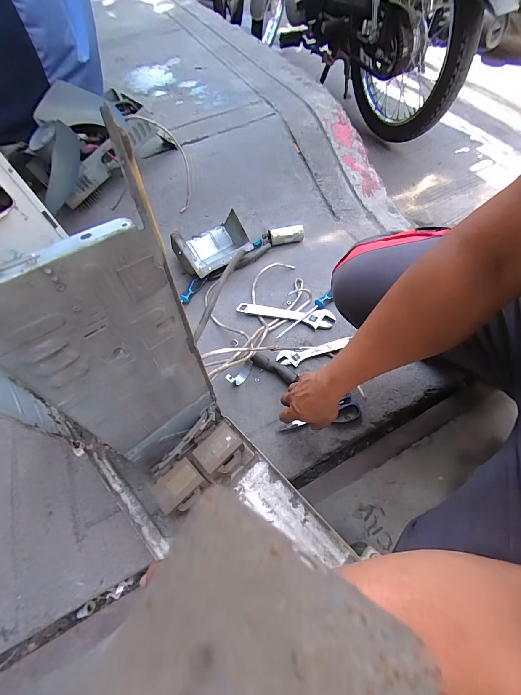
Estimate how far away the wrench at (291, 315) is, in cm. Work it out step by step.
Opposite edges: (236, 312), (335, 320)
Physical span across the line of sight: about 25.2 cm
Span in pixels = sqrt((335 - 236)^2 + (320 - 312)^2) = 99 px
Focal length: about 290 px
Depth = focal length * physical span / span in pixels = 290 * 25.2 / 99 = 73.8 cm
